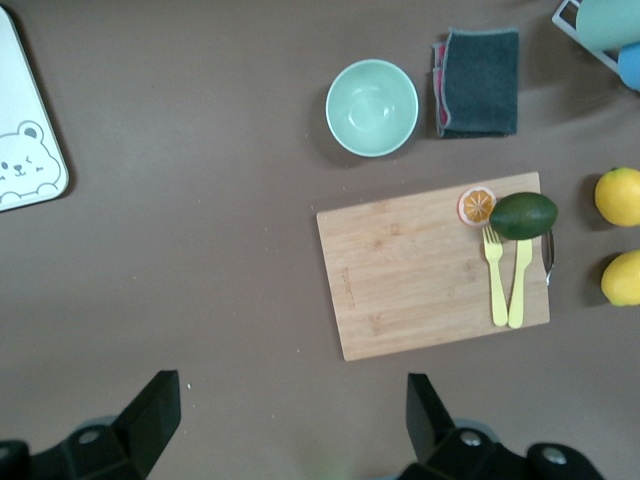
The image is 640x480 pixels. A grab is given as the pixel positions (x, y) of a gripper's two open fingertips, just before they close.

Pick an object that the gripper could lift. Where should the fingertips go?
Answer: [[519, 245], [520, 185]]

